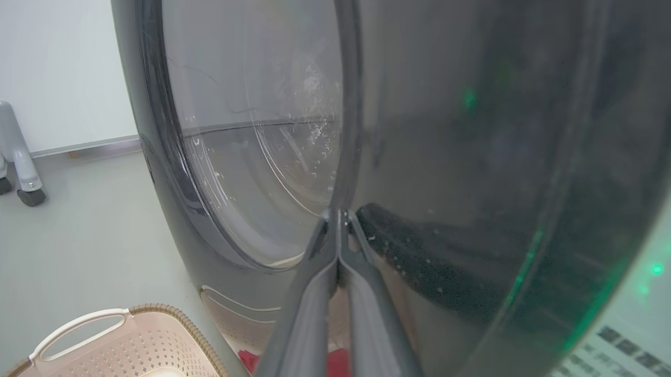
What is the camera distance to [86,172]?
81.9 centimetres

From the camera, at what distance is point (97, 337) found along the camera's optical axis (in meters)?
0.34

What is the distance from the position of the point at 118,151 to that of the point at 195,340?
89.5 cm

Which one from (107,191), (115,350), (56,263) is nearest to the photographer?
(115,350)

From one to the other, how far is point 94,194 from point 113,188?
48 millimetres

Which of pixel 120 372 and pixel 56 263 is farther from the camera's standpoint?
pixel 56 263

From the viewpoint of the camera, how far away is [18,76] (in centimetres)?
69.9

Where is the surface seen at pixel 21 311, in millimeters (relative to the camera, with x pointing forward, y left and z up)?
(447, 562, -221)

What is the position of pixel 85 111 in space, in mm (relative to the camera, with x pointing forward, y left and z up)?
(831, 790, 246)

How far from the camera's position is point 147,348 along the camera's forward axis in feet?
1.25

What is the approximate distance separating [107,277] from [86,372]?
0.24 metres

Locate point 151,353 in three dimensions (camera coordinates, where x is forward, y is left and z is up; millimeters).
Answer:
(387, 269, -242)

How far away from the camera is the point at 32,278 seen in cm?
50.3

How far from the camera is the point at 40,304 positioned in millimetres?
466

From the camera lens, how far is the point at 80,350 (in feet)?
1.10

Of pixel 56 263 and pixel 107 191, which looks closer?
pixel 56 263

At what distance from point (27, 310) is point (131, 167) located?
529 millimetres

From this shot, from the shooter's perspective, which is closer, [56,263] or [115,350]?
[115,350]

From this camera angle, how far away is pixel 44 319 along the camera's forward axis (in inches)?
17.54

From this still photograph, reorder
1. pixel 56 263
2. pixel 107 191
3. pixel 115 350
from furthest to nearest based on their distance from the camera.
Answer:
pixel 107 191
pixel 56 263
pixel 115 350

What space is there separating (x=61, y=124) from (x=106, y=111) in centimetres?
12.8

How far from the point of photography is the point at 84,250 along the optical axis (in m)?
0.59

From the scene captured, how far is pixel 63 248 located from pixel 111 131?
50.4 cm
